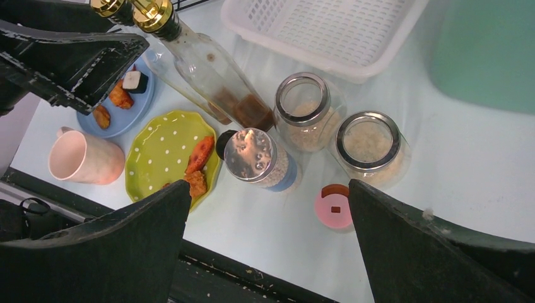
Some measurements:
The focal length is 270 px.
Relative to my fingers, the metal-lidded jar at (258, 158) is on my left.
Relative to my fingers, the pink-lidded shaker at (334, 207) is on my right.
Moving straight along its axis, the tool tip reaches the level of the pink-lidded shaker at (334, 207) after 5.6 centimetres.
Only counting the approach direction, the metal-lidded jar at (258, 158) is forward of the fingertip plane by 9.3 centimetres.
